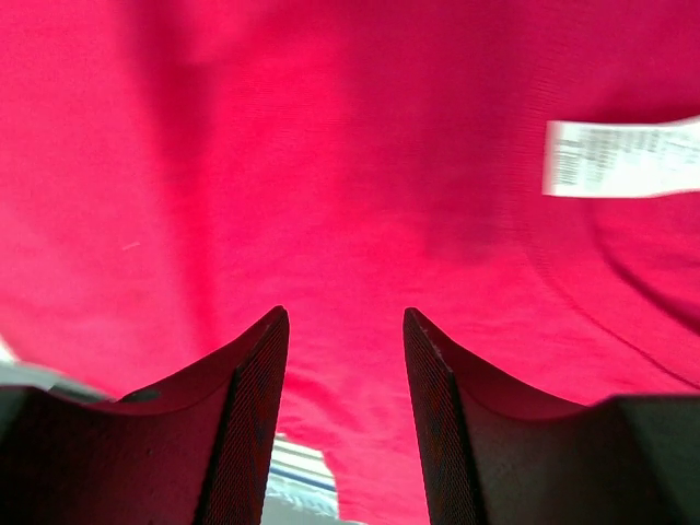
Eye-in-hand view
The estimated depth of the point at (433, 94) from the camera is 5 in.
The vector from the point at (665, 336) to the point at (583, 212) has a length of 2 in.
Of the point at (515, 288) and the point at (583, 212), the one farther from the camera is the point at (515, 288).
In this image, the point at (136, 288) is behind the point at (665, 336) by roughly 5 in.
